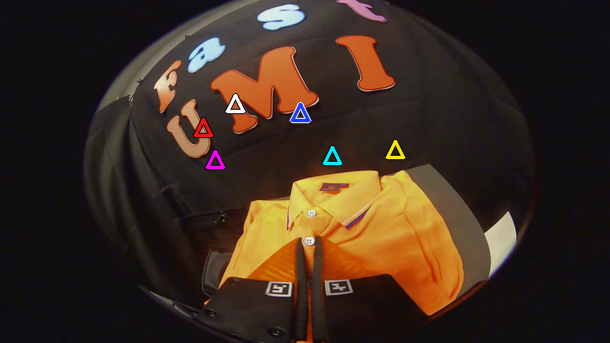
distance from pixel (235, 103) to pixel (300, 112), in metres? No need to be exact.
0.27
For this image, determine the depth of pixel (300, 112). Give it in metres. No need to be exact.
0.54
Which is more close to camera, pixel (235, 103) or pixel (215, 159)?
pixel (235, 103)
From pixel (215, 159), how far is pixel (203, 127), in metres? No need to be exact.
0.20
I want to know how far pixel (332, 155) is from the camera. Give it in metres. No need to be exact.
0.64
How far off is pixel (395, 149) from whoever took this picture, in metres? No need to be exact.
0.60
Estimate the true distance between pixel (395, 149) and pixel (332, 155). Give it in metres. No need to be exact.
0.29
